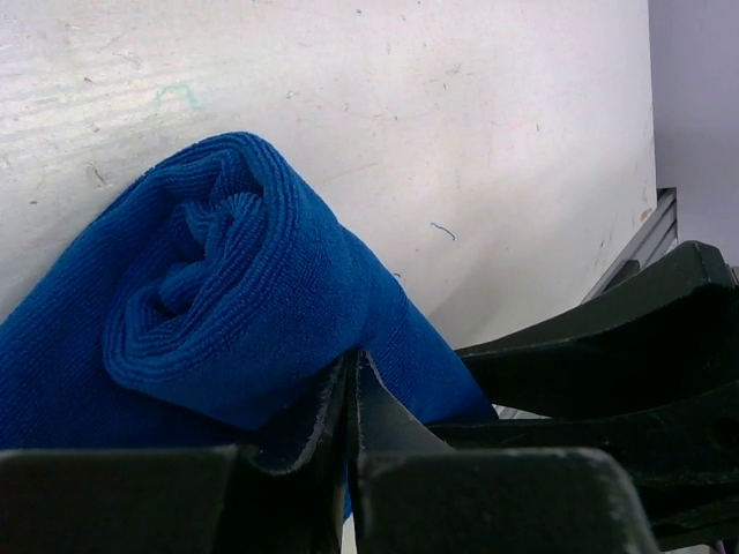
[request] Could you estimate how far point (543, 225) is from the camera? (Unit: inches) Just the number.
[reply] 13.4
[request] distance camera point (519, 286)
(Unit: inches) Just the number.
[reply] 12.6
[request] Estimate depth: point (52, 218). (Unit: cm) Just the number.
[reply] 12.3
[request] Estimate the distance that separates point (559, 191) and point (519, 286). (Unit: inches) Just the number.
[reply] 3.8
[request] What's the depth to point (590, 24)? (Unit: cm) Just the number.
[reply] 38.1
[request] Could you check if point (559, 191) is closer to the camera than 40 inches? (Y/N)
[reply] Y
